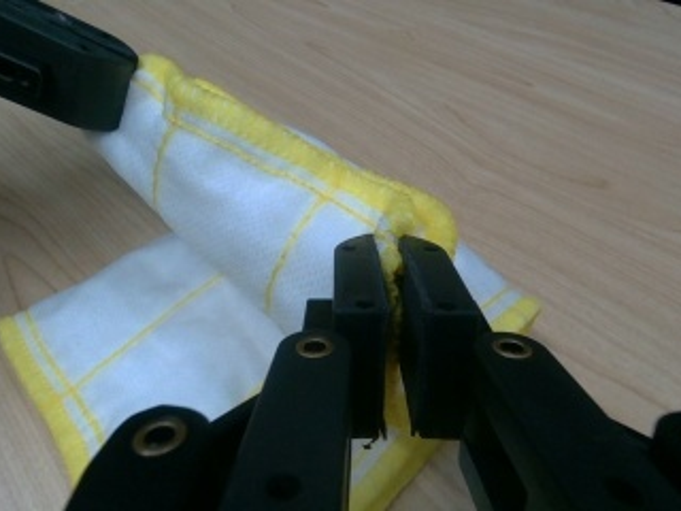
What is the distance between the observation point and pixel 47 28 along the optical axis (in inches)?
4.85

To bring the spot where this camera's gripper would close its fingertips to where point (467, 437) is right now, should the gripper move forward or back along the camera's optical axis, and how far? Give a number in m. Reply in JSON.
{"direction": "back", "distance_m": 0.036}

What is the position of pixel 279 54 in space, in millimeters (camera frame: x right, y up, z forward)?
(-41, 137, 315)

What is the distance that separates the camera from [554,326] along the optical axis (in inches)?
6.89

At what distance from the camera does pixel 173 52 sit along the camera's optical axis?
0.316 m

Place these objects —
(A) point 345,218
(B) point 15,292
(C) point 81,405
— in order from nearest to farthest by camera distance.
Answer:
(A) point 345,218 → (C) point 81,405 → (B) point 15,292

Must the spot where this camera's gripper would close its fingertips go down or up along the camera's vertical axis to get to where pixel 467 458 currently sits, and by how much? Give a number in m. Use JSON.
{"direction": "down", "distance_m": 0.026}

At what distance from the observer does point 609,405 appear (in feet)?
0.510

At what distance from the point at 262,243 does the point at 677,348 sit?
0.159 meters

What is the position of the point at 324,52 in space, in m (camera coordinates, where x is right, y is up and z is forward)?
(-0.011, 0.139, 0.316)

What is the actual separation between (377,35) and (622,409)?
285 mm

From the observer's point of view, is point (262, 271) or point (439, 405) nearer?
point (439, 405)

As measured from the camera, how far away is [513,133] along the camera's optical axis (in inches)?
10.05

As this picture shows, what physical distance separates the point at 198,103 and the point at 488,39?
0.920 feet

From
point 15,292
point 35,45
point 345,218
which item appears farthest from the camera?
point 15,292

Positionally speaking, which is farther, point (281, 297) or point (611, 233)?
point (611, 233)

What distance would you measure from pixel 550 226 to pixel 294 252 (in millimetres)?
149

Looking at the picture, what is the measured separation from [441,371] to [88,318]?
143mm

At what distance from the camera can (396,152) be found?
9.61 inches

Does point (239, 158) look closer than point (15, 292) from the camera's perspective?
Yes

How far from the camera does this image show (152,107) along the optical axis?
0.134 m

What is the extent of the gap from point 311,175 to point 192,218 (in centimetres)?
4.5

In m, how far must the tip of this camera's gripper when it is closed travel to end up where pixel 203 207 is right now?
0.052

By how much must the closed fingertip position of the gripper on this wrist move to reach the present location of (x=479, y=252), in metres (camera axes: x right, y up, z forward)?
(0.051, 0.008, 0.086)

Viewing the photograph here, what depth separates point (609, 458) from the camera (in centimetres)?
5.0

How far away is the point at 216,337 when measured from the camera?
17.0 cm

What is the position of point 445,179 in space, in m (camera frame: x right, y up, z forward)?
(0.052, 0.037, 0.230)
